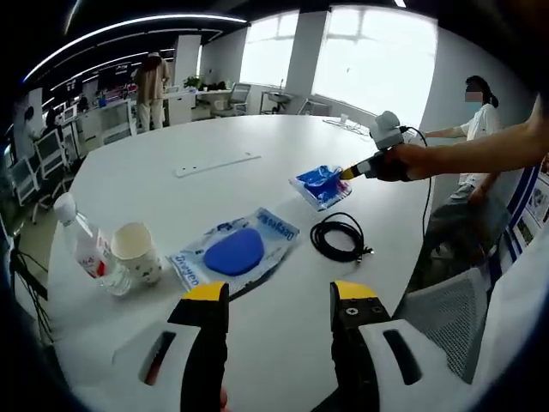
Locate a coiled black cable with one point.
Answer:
(339, 238)

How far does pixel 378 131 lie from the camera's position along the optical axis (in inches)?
12.34

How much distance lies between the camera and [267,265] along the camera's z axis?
27.7cm

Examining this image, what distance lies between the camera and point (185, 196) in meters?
0.387

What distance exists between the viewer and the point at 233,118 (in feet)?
3.356

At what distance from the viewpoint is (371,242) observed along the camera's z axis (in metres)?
0.360

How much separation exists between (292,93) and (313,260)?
10.538 ft

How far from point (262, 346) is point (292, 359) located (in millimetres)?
42

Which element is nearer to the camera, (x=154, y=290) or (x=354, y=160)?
(x=154, y=290)

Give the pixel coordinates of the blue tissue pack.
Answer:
(319, 184)

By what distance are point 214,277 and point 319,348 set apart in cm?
18.4

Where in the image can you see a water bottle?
[86,247]

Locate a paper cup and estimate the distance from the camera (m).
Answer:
[137, 251], 0.179 m

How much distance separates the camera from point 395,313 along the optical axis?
0.241 metres

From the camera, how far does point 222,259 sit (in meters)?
0.269

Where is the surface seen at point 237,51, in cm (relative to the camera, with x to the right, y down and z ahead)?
(-113.8, -405.4, 344.1)

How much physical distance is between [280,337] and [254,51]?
476.0 cm

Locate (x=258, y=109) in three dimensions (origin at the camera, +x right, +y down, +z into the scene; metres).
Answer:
(-0.401, -1.781, 3.047)

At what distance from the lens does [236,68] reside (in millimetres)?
3686

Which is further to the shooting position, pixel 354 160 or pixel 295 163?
pixel 354 160

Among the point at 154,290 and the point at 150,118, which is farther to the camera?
the point at 150,118
